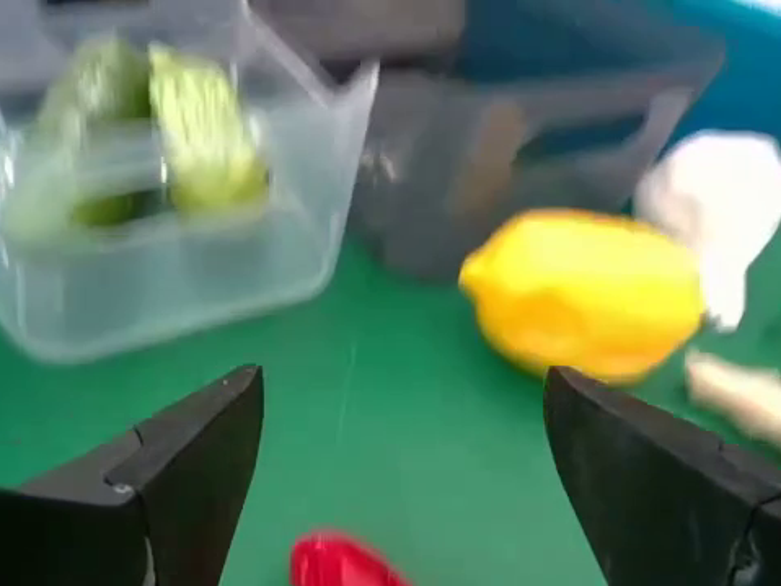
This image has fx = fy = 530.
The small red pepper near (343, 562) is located 4.8 centimeters from the end effector's fingertips.
